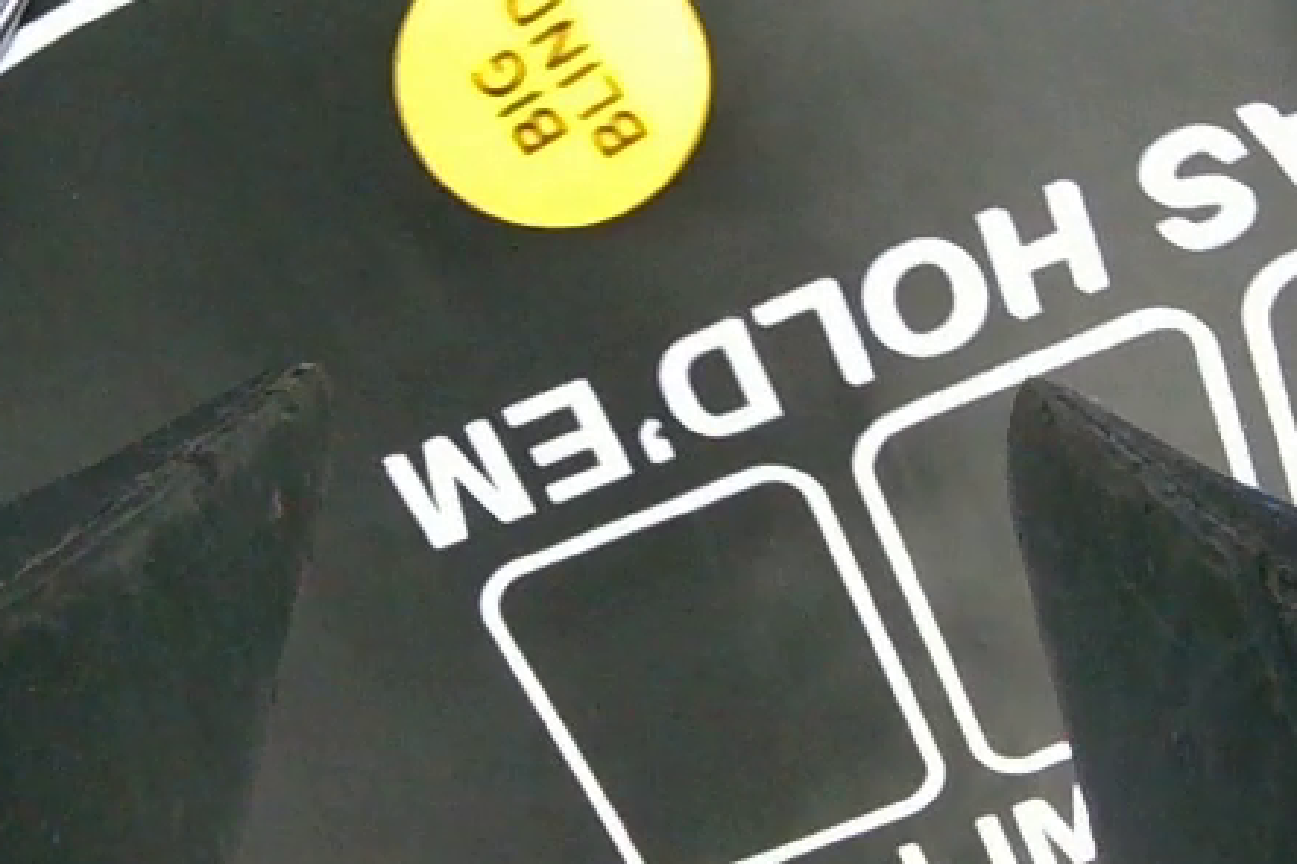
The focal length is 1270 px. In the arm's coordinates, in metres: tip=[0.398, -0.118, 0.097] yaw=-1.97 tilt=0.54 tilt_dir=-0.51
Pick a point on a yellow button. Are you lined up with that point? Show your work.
Yellow button: pixel (554, 65)
Spot straight below the gripper: (640, 216)
Error right in the picture ≈ -0.014 m
Error up in the picture ≈ 0.026 m
Picture right, in the arm's axes = (cos(yaw), sin(yaw)) = (cos(-1.97), sin(-1.97)) = (-0.389, -0.921)
Picture up, in the arm's axes = (-sin(yaw), cos(yaw)) = (0.921, -0.389)
Move = error right * picture right + error up * picture up = -0.014 * (-0.389, -0.921) + 0.026 * (0.921, -0.389) = (0.029, 0.003) m
Goal = tip + move = (0.398, -0.118) + (0.029, 0.003) = (0.427, -0.115) m
Distance to move = sqrt(0.029^2 + 0.003^2) = 0.029 m
Lined up (within 0.02 m)? 0.029 >= 0.02, so no
